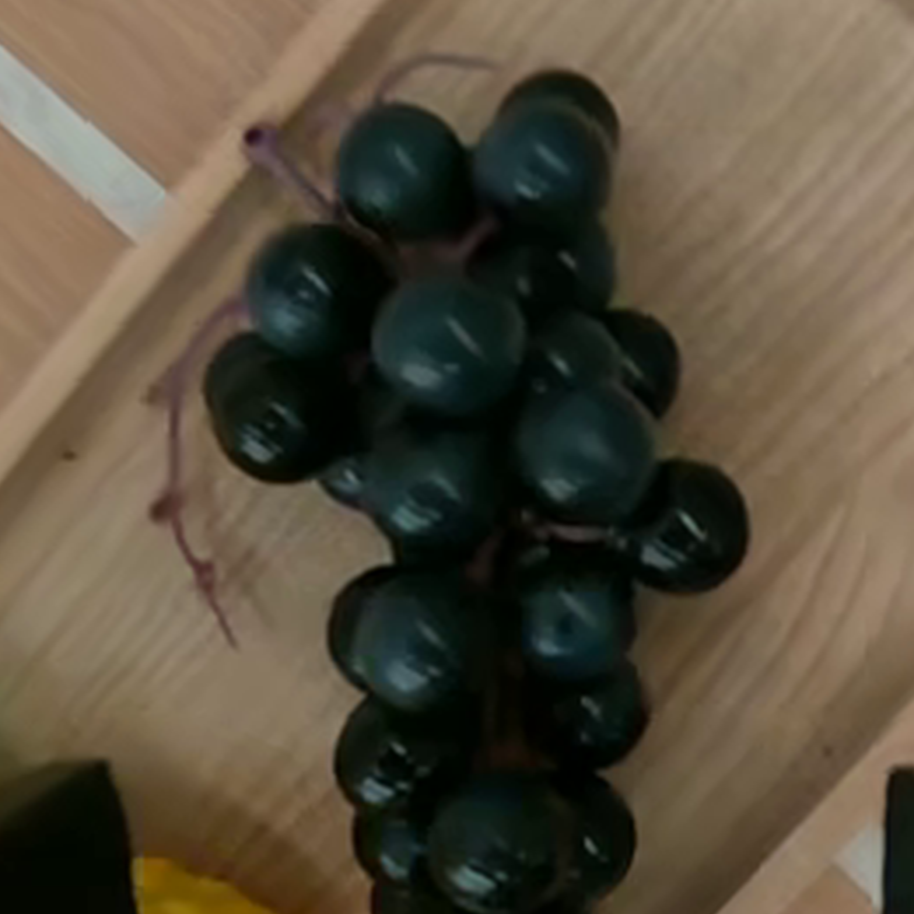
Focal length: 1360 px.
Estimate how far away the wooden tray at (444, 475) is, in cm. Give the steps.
Actual size ≈ 15.8 cm
Endpoints: (151, 236), (867, 820)
Size in pixels = √((867 - 151)² + (820 - 236)²) = 924 px
Depth = focal length × actual size / size in pixels = 1360 × 15.8 / 924 = 23.3 cm
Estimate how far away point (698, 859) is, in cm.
24.0
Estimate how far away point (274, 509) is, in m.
0.248
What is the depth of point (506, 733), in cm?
21.2
